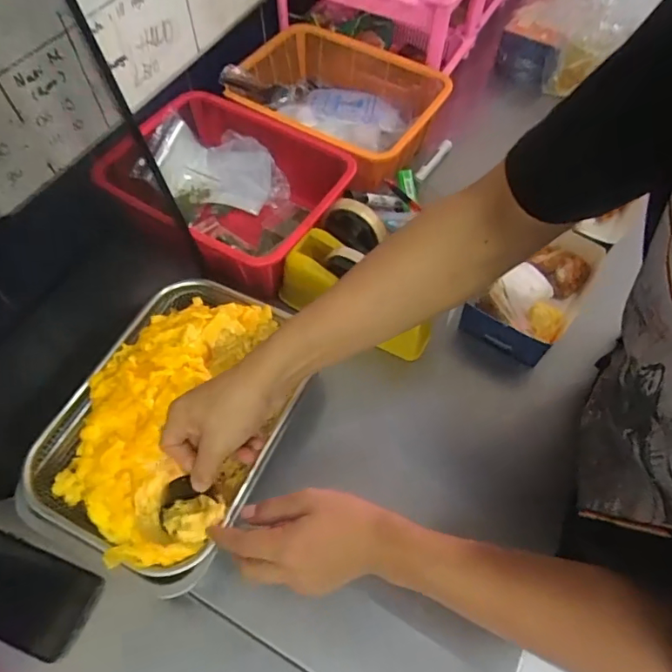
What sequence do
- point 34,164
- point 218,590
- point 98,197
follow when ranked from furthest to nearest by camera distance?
point 98,197, point 34,164, point 218,590

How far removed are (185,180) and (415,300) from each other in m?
0.490

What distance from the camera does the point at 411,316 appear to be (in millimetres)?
439

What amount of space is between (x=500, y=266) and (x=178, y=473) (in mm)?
363

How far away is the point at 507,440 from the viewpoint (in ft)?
2.220

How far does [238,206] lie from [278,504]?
0.470 m

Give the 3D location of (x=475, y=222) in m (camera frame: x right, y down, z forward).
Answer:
(0.111, -0.091, 0.409)

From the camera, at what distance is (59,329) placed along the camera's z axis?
70.9 centimetres

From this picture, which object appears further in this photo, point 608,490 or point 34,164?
point 34,164

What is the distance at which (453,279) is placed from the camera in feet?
1.399

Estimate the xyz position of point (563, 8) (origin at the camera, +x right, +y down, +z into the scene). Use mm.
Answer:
(389, -561, 877)

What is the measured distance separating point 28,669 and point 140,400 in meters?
0.264

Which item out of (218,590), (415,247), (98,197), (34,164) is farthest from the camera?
(98,197)

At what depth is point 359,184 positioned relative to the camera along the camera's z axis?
73.1 centimetres

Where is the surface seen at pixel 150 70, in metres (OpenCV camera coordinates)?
(-0.245, -0.350, 0.677)

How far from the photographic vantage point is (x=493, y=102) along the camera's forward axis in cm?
94.4

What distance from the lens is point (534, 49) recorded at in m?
0.921

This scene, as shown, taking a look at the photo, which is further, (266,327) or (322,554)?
(266,327)

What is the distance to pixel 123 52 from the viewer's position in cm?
62.7

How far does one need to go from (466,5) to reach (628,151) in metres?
0.720

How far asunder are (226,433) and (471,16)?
2.910 feet

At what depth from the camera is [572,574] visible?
394 mm
